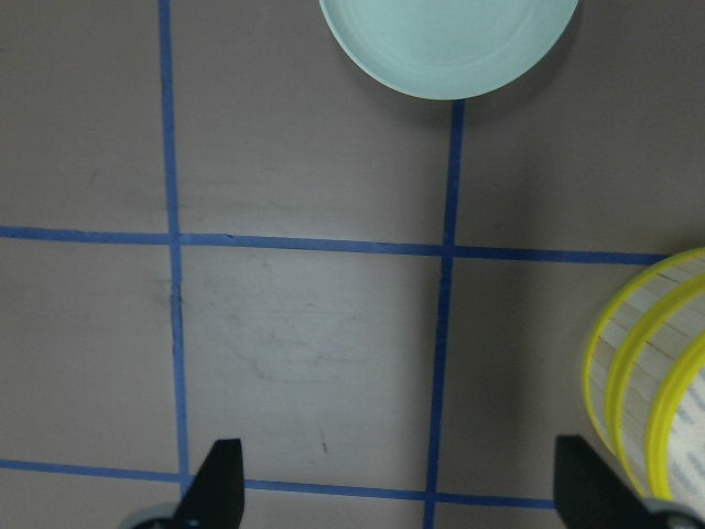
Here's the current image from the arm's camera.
How much does the wrist need to advance for the fingertips to be even with the plate at (426, 49)?
Answer: 267 mm
On which side, left or right, of the fingers is the plate at (426, 49)?
Answer: right
As viewed from the wrist camera, by how much is the plate at (426, 49) above or below the gripper's line?
Answer: 203 mm up
